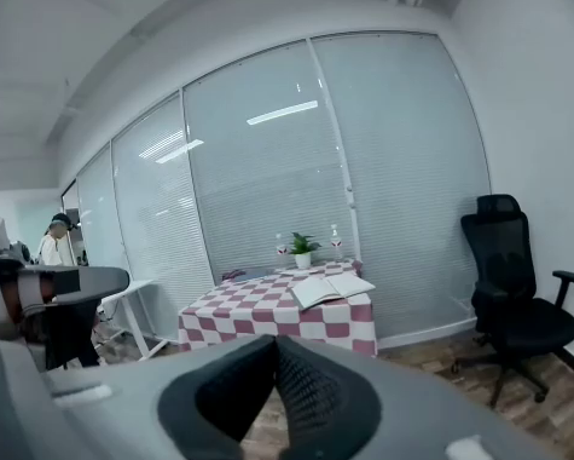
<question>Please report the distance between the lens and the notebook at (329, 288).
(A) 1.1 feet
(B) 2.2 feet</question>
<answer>(B)</answer>
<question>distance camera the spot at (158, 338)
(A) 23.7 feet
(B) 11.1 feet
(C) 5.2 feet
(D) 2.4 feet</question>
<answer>(C)</answer>
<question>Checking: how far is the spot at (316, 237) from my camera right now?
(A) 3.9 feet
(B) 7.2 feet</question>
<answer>(A)</answer>
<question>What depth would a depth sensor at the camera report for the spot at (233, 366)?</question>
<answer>0.2 feet</answer>
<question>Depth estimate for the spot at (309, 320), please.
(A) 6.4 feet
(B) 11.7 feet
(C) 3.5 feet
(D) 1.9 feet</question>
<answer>(D)</answer>
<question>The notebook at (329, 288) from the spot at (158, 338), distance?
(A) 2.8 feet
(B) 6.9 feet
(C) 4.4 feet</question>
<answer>(B)</answer>
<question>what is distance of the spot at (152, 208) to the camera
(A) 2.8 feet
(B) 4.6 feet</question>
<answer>(B)</answer>
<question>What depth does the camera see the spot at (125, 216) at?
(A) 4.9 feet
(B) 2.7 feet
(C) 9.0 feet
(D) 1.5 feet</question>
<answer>(A)</answer>
